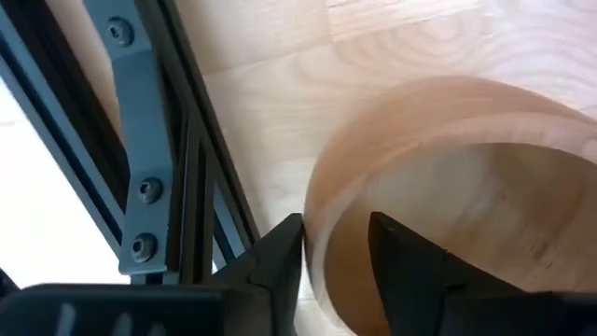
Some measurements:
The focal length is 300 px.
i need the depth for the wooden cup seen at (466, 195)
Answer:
Close to 13.3 cm.
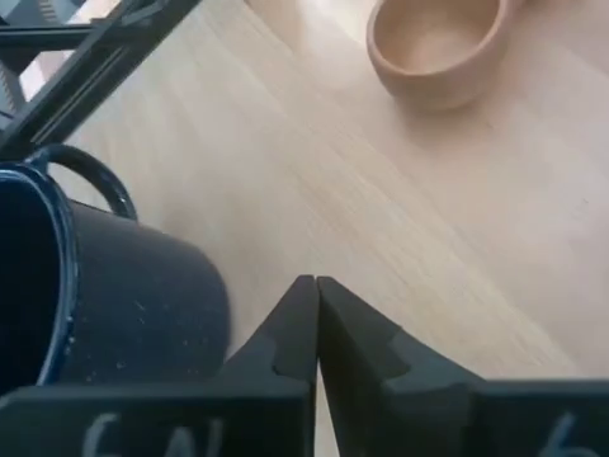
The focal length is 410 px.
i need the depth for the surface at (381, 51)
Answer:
Close to 29.1 cm.
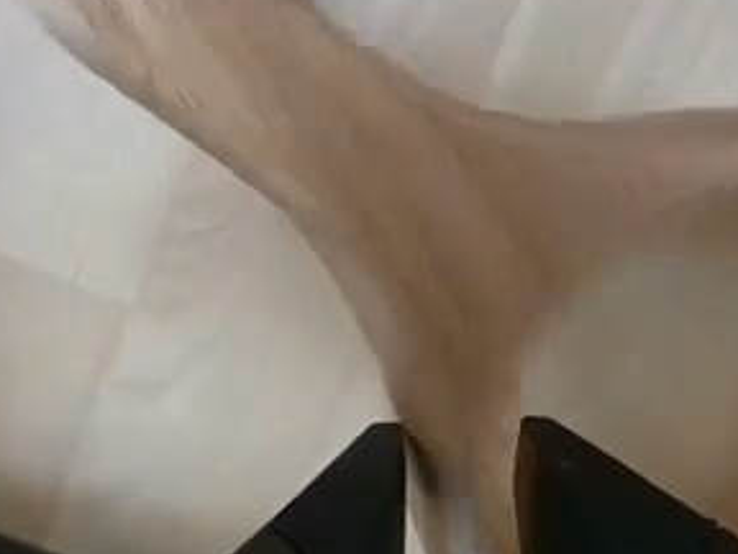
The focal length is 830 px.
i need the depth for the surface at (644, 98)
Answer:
Close to 16.3 cm.
